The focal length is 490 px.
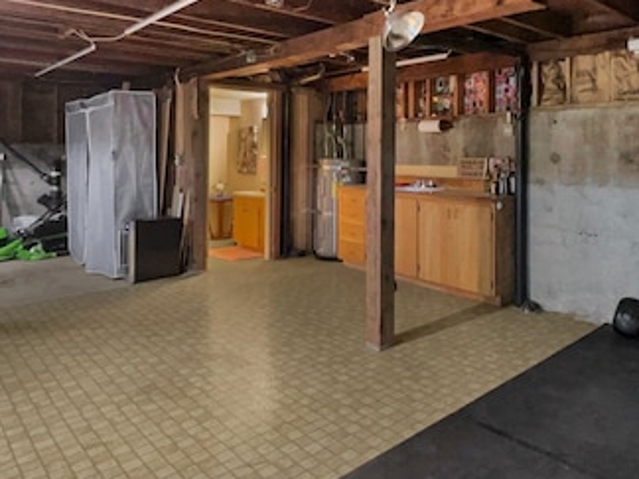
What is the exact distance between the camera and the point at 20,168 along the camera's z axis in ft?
27.5

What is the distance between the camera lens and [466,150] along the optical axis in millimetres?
5307

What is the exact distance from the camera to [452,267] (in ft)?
16.7

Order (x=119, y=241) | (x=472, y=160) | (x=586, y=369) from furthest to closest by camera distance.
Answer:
(x=119, y=241), (x=472, y=160), (x=586, y=369)

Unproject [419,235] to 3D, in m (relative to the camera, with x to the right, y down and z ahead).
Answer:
(1.15, -0.07, 5.45)

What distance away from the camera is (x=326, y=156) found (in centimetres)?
731

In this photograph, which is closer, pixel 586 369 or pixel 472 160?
pixel 586 369

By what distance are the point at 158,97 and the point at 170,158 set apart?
0.83 m

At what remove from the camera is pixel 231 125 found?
958cm

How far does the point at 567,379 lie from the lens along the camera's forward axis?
3244mm

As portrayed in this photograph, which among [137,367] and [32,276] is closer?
[137,367]

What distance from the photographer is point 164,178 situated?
271 inches

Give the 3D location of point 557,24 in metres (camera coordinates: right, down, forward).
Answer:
(2.05, -1.85, 3.73)

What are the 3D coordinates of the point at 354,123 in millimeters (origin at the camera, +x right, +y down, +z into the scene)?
(538, -1714, 6993)

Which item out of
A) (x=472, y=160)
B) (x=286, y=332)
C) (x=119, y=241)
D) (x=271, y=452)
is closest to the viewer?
(x=271, y=452)

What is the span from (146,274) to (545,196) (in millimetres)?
4495

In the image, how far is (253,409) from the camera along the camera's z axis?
317 centimetres

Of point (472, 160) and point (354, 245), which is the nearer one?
point (472, 160)

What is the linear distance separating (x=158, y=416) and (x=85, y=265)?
4.32 meters

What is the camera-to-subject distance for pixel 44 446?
9.72 ft

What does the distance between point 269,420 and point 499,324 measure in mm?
2263

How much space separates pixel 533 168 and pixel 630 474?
2.91 m

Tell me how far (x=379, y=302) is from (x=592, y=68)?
9.15ft
